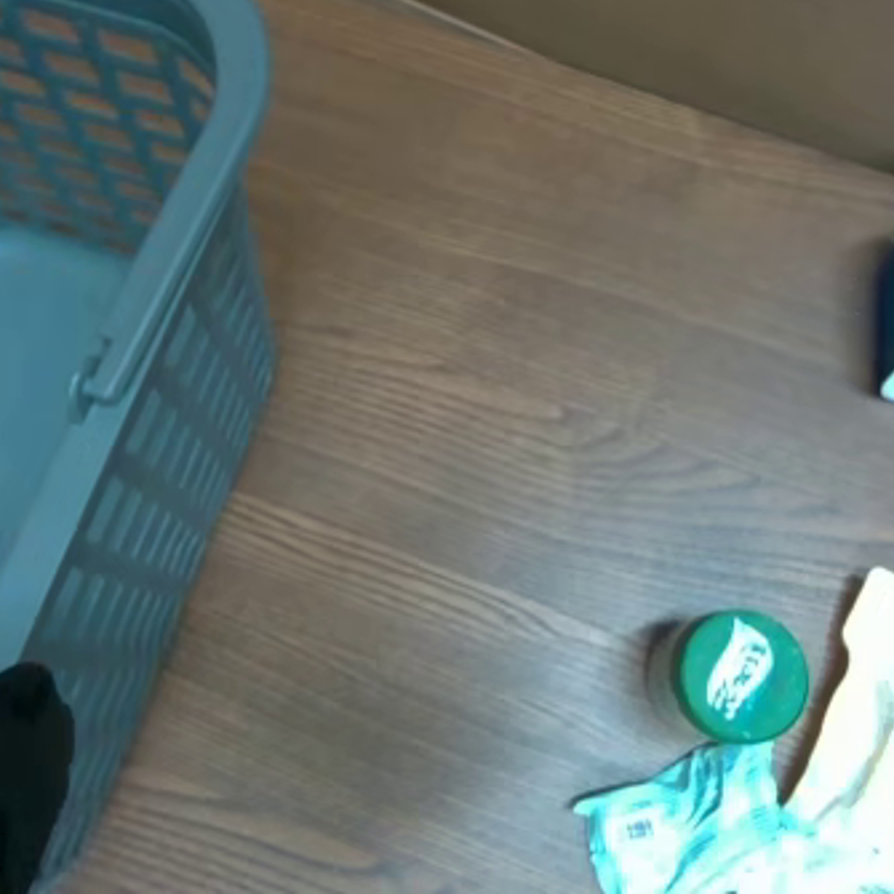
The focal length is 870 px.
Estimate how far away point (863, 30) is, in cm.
53.6
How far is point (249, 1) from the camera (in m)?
0.302
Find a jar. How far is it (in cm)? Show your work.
Location: (727, 668)
Edge pixels: (727, 612), (727, 743)
Apparent size = 743 - 612 = 131 px
True size: about 6.3 cm
Distance = focal length * true size / apparent size = 870 * 6.3 / 131 = 41.8 cm
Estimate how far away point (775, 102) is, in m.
0.619
